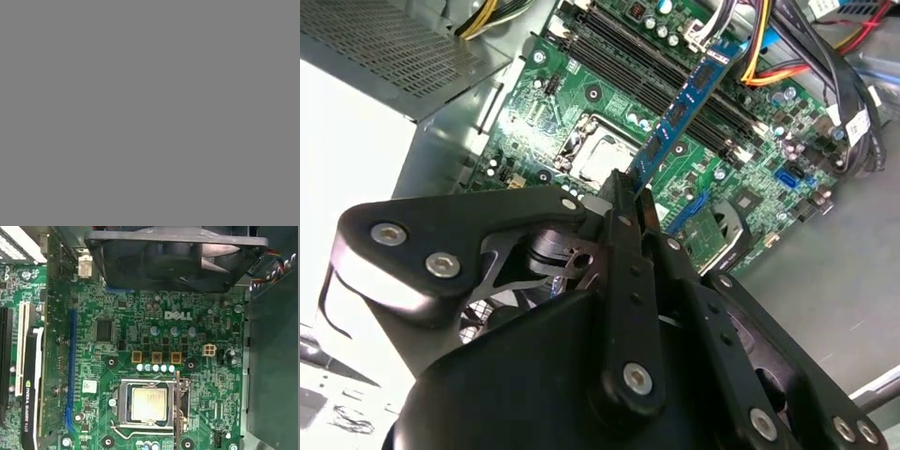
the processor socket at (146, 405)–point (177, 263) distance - 14.0 centimeters
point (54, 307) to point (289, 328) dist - 17.1 centimeters
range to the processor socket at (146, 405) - 27.6 centimeters
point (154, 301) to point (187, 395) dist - 9.3 centimeters
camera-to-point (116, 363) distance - 28.6 centimeters
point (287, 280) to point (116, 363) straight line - 16.0 centimeters
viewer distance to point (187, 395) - 27.9 centimeters
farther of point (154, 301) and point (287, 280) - point (154, 301)
